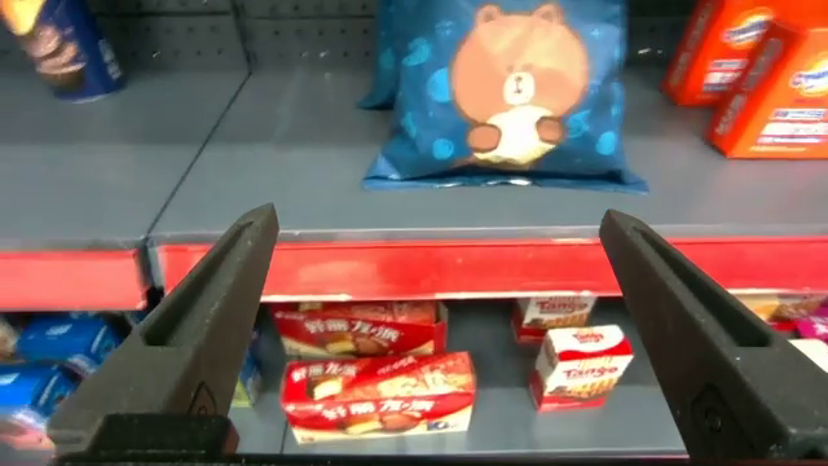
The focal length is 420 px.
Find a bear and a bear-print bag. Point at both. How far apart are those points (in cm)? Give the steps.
Bear: pixel (522, 58), depth ~ 26.0 cm
Bear-print bag: pixel (510, 104), depth ~ 26.8 cm
Offset across the image ~ 2.6 cm
Depth offset = 26.8 - 26.0 = 0.8 cm
Total distance = sqrt(offset across the image**2 + depth offset**2) = sqrt(2.6**2 + 0.8**2) = 2.7 cm
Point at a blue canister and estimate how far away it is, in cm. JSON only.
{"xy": [53, 26], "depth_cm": 37.9}
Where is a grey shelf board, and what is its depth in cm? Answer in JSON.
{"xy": [96, 155], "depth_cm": 36.1}
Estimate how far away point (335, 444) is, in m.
0.559
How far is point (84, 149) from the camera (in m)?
0.368
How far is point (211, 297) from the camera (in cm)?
9.0
